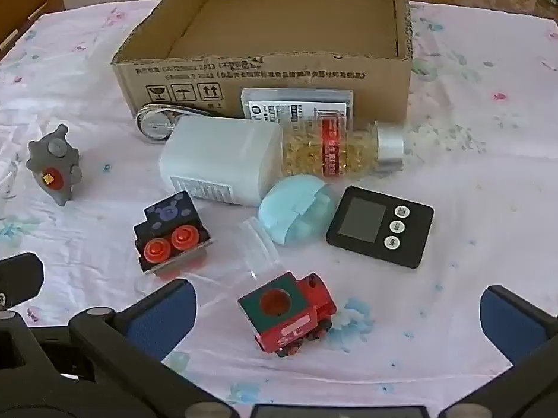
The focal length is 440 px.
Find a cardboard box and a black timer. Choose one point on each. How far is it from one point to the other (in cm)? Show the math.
Cardboard box: at (287, 16), depth ≈ 48.9 cm
Black timer: at (376, 225), depth ≈ 31.4 cm
Difference across the image ≈ 24.3 cm
Depth difference = 48.9 − 31.4 = 17.5 cm
Total distance = √(difference across the image² + depth difference²) = √(24.3² + 17.5²) = 29.9 cm
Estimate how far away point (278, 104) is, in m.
0.338
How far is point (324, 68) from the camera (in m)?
0.327
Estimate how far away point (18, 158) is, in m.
0.357
